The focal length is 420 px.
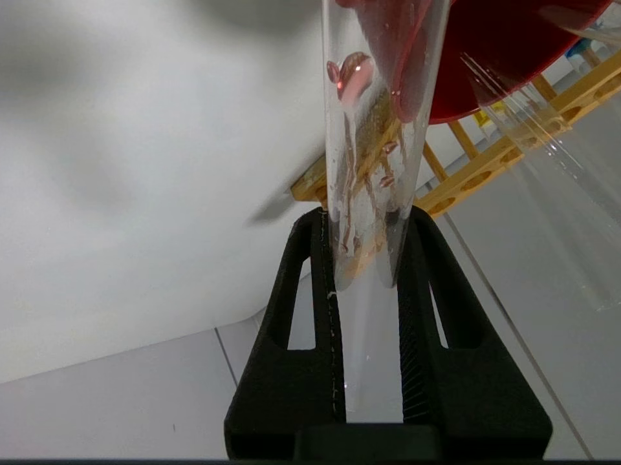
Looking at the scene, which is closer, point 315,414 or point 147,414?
point 315,414

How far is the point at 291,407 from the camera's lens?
0.080m

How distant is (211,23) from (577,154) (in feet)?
1.225

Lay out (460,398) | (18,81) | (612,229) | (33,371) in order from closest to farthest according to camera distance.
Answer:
(460,398)
(18,81)
(612,229)
(33,371)

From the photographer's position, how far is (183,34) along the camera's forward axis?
188 mm

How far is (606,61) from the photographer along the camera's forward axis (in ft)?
0.675

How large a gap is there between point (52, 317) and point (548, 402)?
0.500m

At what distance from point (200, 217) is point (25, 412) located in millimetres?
373

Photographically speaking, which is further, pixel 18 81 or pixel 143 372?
pixel 143 372

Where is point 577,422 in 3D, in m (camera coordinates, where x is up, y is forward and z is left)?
(-0.193, 0.411, -0.272)

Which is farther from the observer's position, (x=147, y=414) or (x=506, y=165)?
(x=147, y=414)

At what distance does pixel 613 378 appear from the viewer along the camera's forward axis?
38.8 cm

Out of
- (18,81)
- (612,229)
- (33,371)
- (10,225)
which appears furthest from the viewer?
(33,371)

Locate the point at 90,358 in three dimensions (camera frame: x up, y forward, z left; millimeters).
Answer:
(-170, 574, 296)

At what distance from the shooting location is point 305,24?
0.212 m

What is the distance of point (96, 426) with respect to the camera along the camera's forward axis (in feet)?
1.777

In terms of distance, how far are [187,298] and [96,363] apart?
0.596 ft

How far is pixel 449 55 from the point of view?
164 mm

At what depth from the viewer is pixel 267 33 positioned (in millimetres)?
208

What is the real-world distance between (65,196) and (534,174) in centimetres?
41.9

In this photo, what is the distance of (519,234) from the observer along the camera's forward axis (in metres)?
0.441

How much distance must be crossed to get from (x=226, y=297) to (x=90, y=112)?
0.411m

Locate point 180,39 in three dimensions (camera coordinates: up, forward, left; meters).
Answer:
(0.086, 0.189, 0.057)
